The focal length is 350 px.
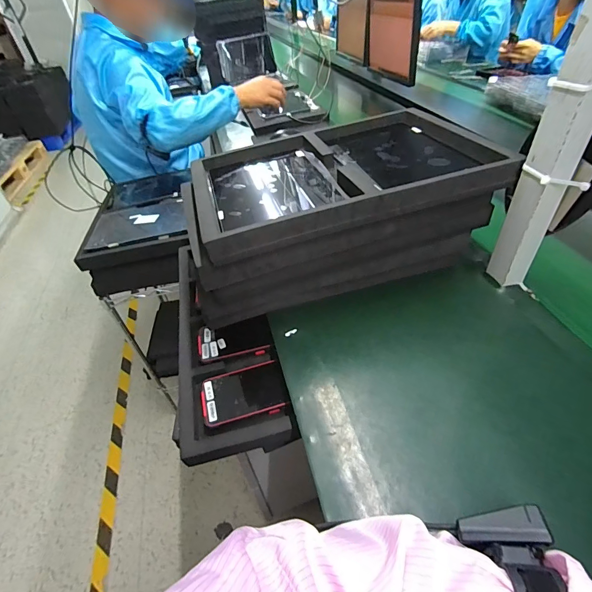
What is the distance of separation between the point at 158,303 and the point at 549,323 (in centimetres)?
125.0

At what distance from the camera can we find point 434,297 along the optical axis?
0.548 meters

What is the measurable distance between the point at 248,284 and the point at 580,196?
43.9 centimetres

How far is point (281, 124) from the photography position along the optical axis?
3.964ft

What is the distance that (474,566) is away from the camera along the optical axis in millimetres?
257

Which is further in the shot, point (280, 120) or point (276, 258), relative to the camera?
point (280, 120)

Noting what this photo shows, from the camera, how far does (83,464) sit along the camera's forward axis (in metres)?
1.188

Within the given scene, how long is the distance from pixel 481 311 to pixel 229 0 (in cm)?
193.0

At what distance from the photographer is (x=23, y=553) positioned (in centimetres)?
102.2

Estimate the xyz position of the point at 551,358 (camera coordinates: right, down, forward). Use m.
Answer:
(0.327, 0.080, 0.450)

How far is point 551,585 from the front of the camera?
24.7cm

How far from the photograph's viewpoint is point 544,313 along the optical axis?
51.9 cm

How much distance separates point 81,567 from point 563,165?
139.0 cm

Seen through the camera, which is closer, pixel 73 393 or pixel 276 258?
pixel 276 258

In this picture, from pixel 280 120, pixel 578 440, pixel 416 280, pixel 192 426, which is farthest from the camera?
pixel 280 120

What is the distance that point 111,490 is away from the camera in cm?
111.3

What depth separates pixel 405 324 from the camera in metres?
0.521

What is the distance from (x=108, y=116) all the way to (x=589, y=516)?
135.3cm

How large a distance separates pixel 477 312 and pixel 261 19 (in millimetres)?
1940

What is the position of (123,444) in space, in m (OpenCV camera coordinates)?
(-0.595, 0.513, 1.213)

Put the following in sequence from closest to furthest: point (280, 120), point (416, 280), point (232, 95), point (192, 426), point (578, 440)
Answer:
point (578, 440), point (192, 426), point (416, 280), point (232, 95), point (280, 120)

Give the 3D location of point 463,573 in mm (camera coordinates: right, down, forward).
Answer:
(122, 201, 254)

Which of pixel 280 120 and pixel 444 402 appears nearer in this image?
pixel 444 402
